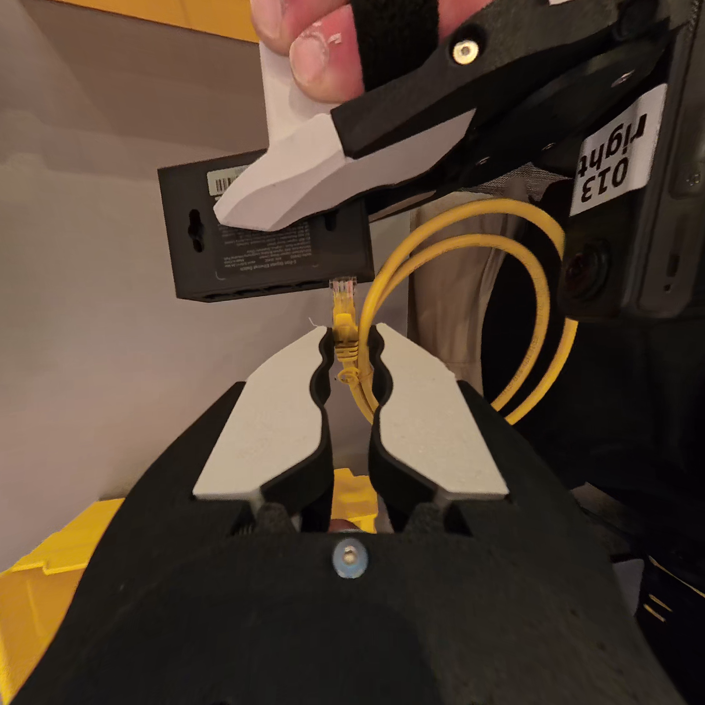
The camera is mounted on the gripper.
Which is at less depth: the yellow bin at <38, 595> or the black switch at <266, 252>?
the black switch
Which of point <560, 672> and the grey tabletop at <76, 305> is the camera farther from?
the grey tabletop at <76, 305>
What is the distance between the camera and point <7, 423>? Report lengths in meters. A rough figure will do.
~0.27 meters
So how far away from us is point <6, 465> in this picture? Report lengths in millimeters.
~280 millimeters
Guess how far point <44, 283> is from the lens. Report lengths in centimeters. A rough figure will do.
~27 centimeters
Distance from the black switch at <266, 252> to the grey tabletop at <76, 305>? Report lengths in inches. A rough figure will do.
~11 inches
